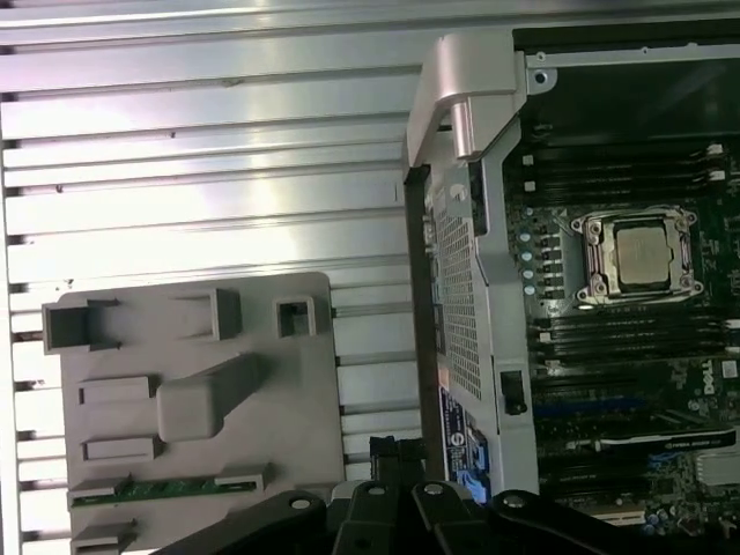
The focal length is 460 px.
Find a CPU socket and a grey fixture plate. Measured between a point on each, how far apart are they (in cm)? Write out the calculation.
CPU socket: pixel (638, 256), depth: about 35.3 cm
Grey fixture plate: pixel (198, 348), depth: about 36.1 cm
Difference across the image: about 35.3 cm
Depth difference = 36.1 - 35.3 = 0.8 cm
Total distance = sqrt(difference across the image^2 + depth difference^2) = sqrt(35.3^2 + 0.8^2) = 35.3 cm
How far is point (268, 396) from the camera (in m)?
0.36
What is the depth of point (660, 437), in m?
0.29
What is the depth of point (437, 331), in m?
0.35
